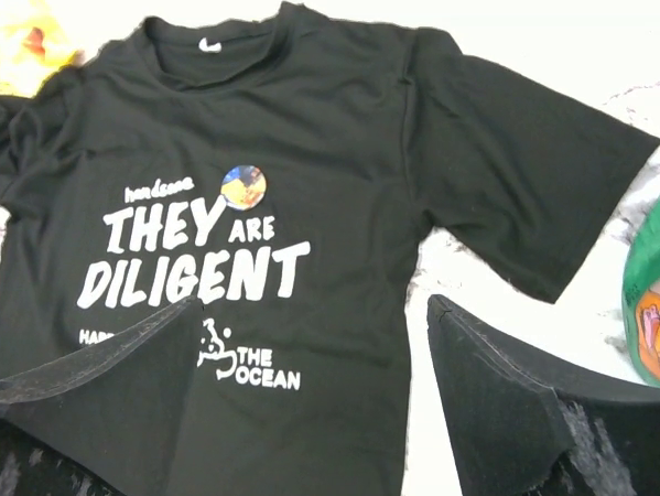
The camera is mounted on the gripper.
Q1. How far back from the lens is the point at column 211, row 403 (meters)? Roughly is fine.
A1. roughly 0.38m

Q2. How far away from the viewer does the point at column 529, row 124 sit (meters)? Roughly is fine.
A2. roughly 0.34m

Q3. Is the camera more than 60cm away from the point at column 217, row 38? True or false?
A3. false

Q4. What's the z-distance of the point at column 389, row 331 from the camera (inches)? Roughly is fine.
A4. roughly 14in

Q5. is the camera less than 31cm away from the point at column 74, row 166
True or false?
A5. false

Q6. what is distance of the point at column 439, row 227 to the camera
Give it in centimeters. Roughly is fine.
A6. roughly 35cm

